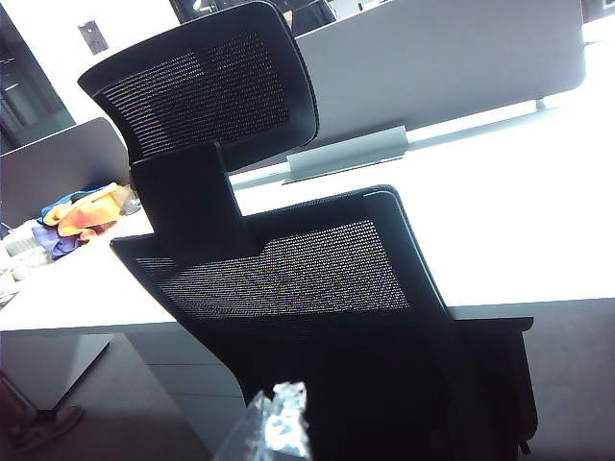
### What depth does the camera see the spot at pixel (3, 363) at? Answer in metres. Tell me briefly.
Somewhere near 1.97m.

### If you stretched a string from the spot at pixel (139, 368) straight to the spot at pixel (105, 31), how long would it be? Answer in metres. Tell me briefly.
Straight line: 3.02m.

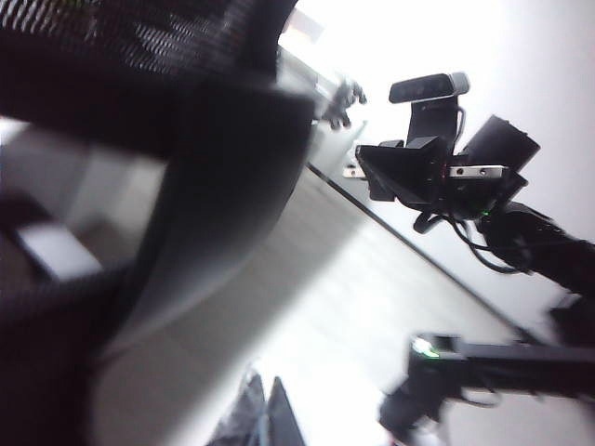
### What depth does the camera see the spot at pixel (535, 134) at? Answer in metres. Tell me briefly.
Somewhere near 2.35m.

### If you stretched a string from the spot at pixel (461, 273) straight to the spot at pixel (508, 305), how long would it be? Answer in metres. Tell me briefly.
Straight line: 0.37m.

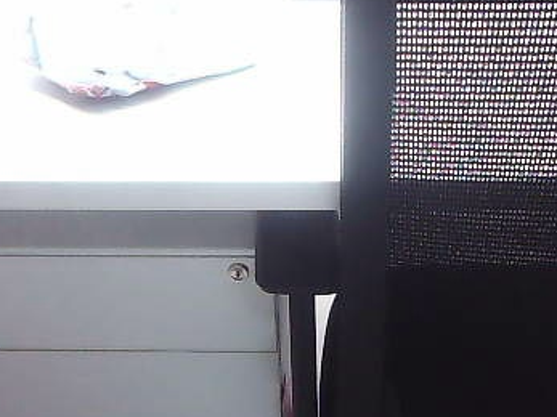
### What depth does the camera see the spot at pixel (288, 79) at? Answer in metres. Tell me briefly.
Somewhere near 0.75m.

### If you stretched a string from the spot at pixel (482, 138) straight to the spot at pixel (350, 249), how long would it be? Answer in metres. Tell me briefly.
Straight line: 0.12m.

